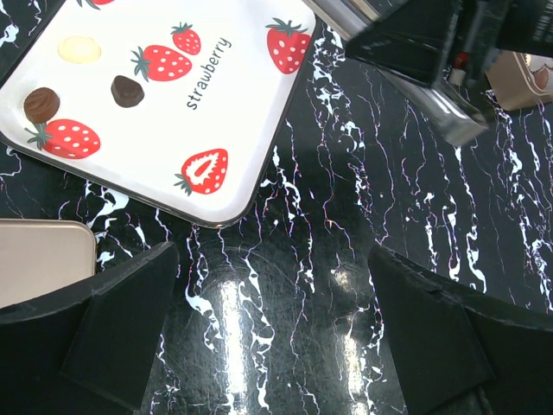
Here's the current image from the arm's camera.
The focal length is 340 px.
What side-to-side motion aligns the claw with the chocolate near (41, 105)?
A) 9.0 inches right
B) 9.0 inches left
B
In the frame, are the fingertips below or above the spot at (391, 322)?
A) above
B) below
A
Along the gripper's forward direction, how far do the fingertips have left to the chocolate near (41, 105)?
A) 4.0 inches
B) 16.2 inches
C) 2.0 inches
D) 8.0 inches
D
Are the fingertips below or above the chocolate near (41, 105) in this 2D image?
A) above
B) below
B
